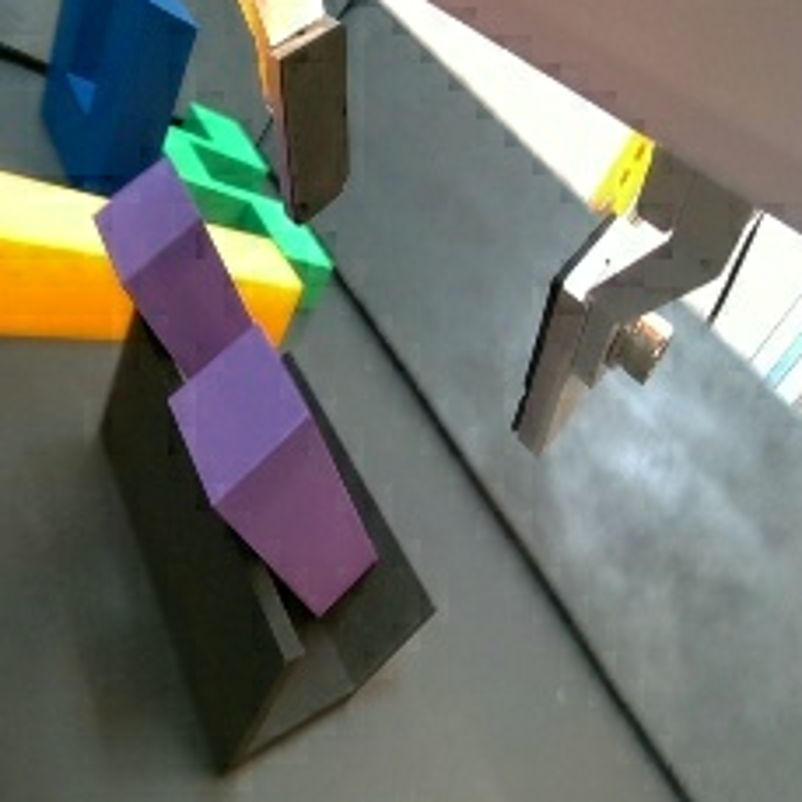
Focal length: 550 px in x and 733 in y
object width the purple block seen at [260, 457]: 3.1 centimetres
